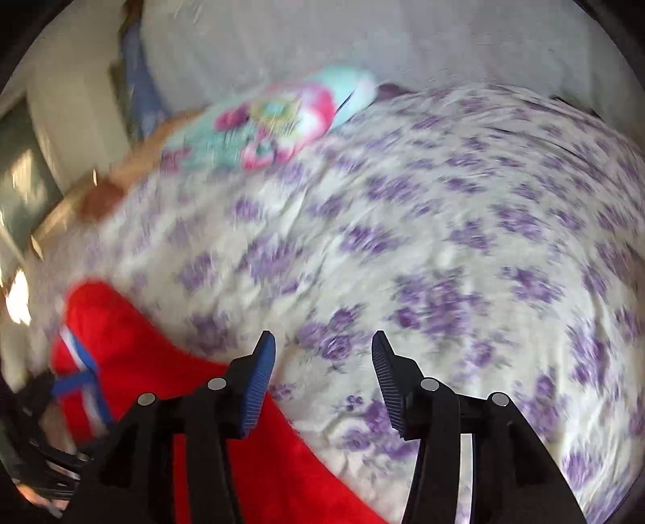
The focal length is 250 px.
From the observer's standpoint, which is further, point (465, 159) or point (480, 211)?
point (465, 159)

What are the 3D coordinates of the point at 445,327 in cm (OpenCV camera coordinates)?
(8.4, 3.7, 15.4)

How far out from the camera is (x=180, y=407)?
6.4 centimetres

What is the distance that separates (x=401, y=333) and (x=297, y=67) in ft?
2.57

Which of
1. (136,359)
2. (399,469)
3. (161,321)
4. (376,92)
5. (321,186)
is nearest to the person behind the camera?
(399,469)

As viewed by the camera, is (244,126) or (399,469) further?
(244,126)

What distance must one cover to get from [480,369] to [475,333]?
2.7cm

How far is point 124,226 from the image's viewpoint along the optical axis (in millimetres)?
361

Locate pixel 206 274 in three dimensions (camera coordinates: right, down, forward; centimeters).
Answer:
(-11.7, 0.0, 22.8)

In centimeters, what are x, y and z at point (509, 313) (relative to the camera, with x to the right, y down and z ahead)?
(13.8, 2.9, 14.5)

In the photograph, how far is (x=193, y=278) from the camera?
22.3cm

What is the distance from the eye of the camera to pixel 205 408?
6.1cm

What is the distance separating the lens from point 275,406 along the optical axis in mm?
132

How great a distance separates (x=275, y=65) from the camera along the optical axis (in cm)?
56.1

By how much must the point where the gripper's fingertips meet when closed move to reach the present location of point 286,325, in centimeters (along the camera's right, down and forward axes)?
(-3.0, 0.2, 5.3)

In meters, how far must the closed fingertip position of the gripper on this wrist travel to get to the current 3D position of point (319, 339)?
0.04

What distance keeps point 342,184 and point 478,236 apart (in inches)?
6.94

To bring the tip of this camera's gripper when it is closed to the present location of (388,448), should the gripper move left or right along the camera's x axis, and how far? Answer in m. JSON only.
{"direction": "right", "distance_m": 0.035}

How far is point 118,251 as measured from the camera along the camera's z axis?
303 mm

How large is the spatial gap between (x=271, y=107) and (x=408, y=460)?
44.5cm

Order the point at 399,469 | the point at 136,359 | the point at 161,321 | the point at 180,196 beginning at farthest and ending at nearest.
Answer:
the point at 180,196 > the point at 161,321 > the point at 136,359 > the point at 399,469

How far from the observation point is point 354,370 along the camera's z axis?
0.15 metres

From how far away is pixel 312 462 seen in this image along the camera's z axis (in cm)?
10.7

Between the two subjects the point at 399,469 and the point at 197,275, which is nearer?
the point at 399,469

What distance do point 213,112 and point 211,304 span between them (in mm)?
495

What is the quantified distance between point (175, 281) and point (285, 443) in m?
0.19

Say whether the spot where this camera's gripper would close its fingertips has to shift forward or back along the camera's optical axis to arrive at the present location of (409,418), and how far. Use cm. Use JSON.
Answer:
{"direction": "back", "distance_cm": 6.7}
